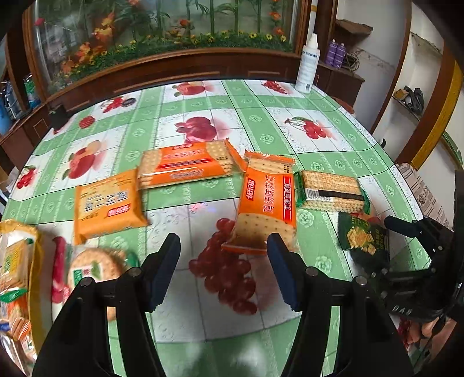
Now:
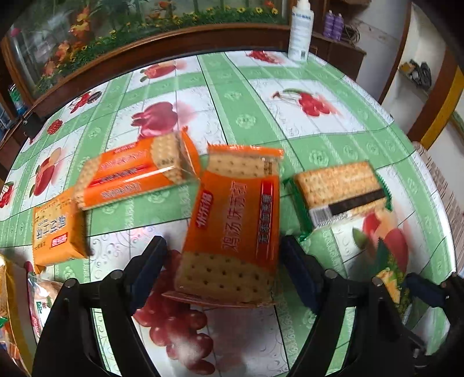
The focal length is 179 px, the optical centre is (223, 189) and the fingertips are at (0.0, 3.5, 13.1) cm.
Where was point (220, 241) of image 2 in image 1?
[262, 207]
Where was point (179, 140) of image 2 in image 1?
[226, 146]
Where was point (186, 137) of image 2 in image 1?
[230, 145]
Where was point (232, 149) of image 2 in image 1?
[263, 155]
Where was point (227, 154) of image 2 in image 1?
[260, 158]
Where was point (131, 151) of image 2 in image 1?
[189, 149]
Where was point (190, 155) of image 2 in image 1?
[235, 157]
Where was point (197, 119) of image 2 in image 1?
[232, 134]
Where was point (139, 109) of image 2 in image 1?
[181, 120]
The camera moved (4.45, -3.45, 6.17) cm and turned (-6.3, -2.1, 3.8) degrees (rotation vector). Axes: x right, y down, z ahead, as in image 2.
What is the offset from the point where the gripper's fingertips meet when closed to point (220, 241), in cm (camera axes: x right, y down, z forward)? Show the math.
In image 1: (262, 207)
Lens distortion: small
With the camera's turn undone = (262, 207) rotated by (6.3, 2.1, -3.8) degrees = (269, 184)
Shift in y = 184 − 241 = -57 px
Pixels from centre = 184 − 189 = -5 px
Depth = (focal length × move down − pixels from centre × move ahead) / shift = (179 × (-3.45) − (-5) × 6.17) / (-57) = (-617.55 − (-30.85)) / (-57) = -586.7 / (-57) = 10.3 cm
Right of the camera = (x − centre x) × depth / focal length = (220 − 223) × 10.3 / 179 = -0.2 cm
Down from the camera = (y − centre y) × depth / focal length = (241 − 189) × 10.3 / 179 = 3.0 cm
From the fingertips = (right, down, depth) − fingertips = (-0.2, 3.0, 10.3) − (0.0, 3.5, 13.1) = (-0.2, -0.5, -2.8) cm
Between the fingers? maybe
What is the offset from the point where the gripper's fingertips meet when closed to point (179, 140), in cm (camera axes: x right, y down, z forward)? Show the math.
In image 1: (226, 146)
Lens distortion: small
With the camera's turn undone = (226, 146) rotated by (6.3, 2.1, -3.8) degrees = (229, 124)
Shift in x = 229 − 179 = 50 px
Pixels from centre = 229 − 223 = 6 px
Depth = (focal length × move right − pixels from centre × move ahead) / shift = (179 × 4.45 − 6 × 6.17) / 50 = (796.55 − 37.02) / 50 = 759.53 / 50 = 15.2 cm
Right of the camera ≈ -3.8 cm
Down from the camera ≈ -4.4 cm
From the fingertips = (right, down, depth) − fingertips = (-3.8, -4.4, 15.2) − (0.0, 3.5, 13.1) = (-3.8, -7.9, 2.1) cm
Between the fingers? no
